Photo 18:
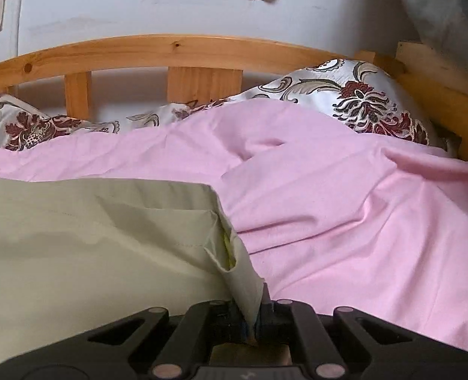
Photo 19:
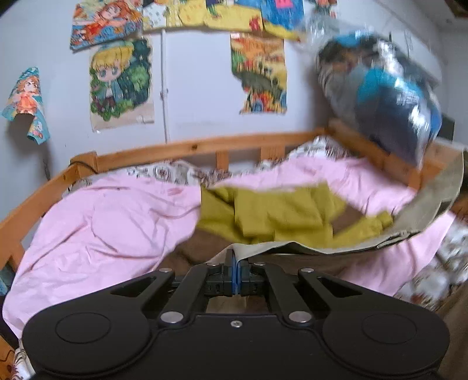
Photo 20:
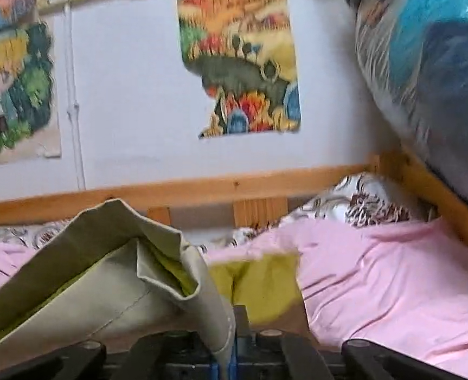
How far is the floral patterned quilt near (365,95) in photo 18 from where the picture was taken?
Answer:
approx. 27.7 cm
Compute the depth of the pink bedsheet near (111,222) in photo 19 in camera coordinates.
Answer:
approx. 41.3 cm
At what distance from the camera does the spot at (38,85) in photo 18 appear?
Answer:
approx. 39.9 cm
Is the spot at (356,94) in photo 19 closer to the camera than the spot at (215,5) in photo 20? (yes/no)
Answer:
yes
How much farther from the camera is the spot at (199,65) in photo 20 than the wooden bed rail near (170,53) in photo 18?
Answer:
50.9 cm
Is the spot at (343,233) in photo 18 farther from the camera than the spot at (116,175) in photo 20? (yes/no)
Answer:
no
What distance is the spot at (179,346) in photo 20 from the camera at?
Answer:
approx. 9.6 cm
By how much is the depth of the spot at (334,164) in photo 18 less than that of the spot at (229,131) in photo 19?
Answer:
67.4 cm
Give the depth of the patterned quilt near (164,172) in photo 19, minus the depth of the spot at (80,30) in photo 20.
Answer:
-18.1 cm
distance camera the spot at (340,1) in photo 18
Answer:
approx. 41.4 cm
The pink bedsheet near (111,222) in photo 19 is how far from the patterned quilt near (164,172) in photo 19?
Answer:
approx. 33.1 cm
